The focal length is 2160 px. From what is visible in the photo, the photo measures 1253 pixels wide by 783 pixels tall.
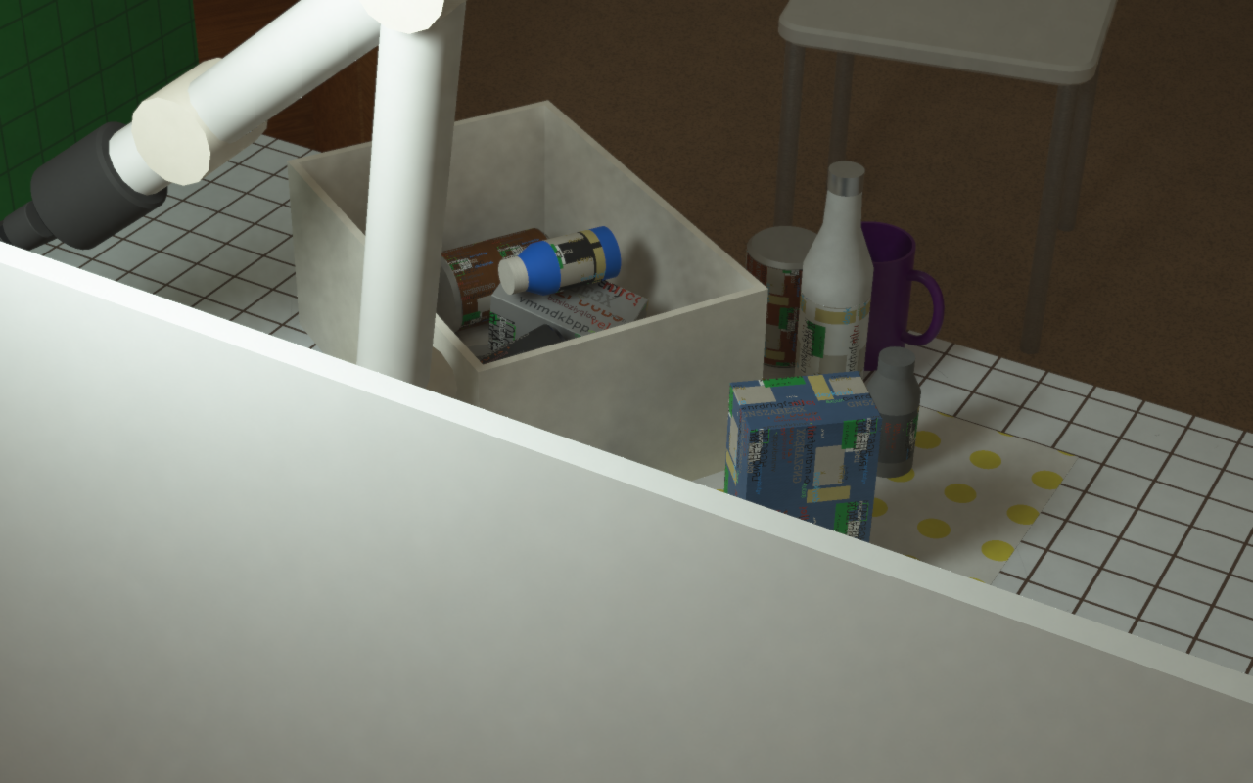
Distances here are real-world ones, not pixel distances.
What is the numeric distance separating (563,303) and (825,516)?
0.33 meters

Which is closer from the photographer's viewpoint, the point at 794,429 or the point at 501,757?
the point at 501,757

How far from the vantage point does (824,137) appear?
12.131 feet

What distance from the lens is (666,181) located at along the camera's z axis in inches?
140.01

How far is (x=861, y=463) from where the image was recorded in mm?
1621

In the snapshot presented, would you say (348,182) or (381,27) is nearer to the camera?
(381,27)

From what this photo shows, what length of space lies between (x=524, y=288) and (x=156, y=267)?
0.46 meters

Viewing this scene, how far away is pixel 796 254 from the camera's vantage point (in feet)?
6.24

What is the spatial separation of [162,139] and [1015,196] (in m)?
2.18

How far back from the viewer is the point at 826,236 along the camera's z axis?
5.915 feet

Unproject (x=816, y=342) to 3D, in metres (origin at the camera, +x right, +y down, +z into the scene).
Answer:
(0.163, -0.042, 1.845)

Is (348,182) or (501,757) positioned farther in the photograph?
(348,182)

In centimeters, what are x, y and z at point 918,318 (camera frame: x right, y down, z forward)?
(43.6, -10.9, 322.0)

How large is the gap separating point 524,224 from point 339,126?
4.648 feet

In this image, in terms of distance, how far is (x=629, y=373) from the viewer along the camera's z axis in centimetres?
170.9

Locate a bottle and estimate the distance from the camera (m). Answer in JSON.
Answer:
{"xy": [562, 262], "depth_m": 1.809}

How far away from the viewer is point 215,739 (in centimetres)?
152.5

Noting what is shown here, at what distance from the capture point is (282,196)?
219.7 centimetres
